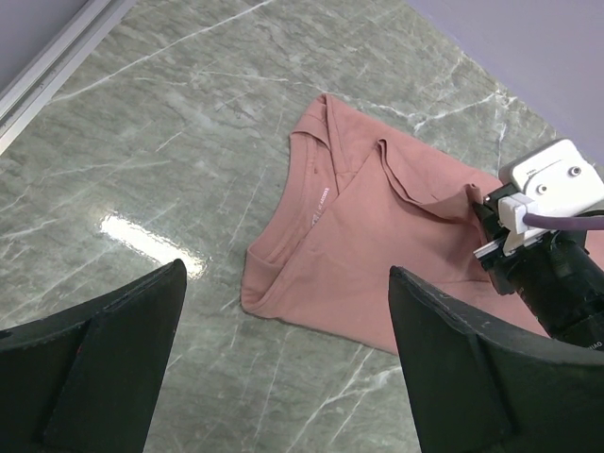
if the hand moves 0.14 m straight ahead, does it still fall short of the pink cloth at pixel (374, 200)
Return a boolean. true
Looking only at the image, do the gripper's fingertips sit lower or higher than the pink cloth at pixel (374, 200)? lower
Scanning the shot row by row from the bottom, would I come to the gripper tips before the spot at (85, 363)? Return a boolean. false
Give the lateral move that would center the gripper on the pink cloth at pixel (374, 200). 0.082 m to the right
